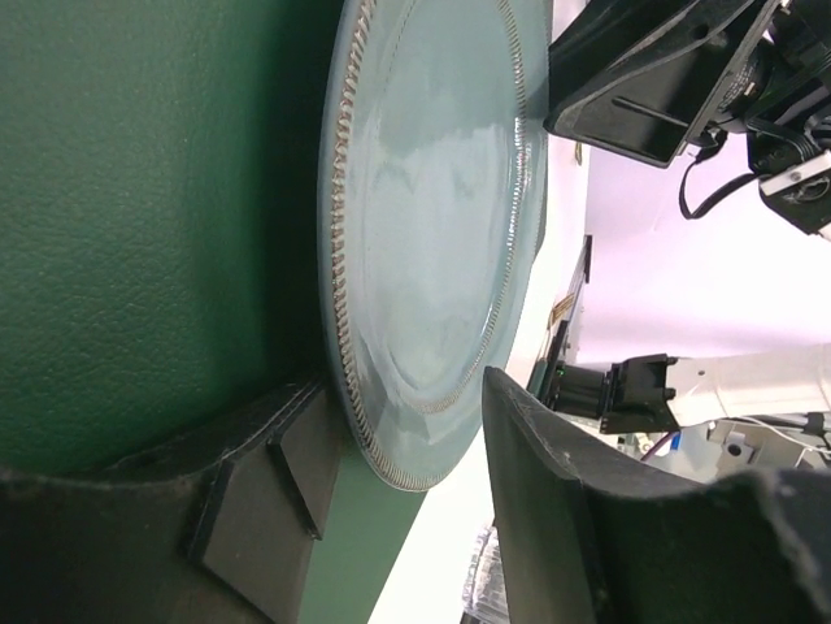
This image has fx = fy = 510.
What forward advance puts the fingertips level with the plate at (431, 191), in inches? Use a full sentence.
Depth-wise, along the approach, the plate lies in front of the fingers by 3.0 in.
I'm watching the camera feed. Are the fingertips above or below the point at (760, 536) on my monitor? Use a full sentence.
In the image, the fingertips are above the point at (760, 536).
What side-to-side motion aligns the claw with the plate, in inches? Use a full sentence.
Centering the tool tip on the plate calls for a sideways translation of 0.3 in to the right.
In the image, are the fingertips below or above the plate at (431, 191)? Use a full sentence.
In the image, the fingertips are below the plate at (431, 191).
